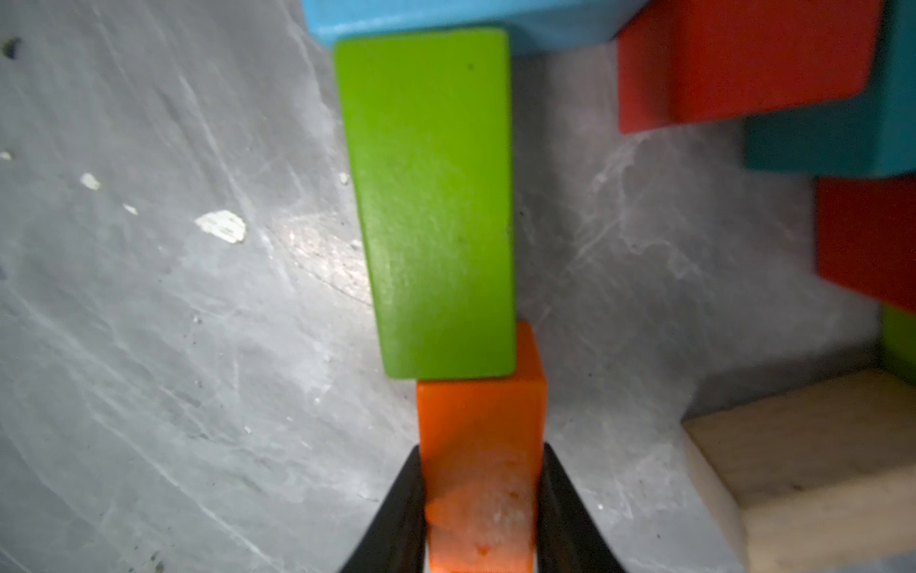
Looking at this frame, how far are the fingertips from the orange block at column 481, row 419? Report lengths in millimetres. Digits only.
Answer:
29
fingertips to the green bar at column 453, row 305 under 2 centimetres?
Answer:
no
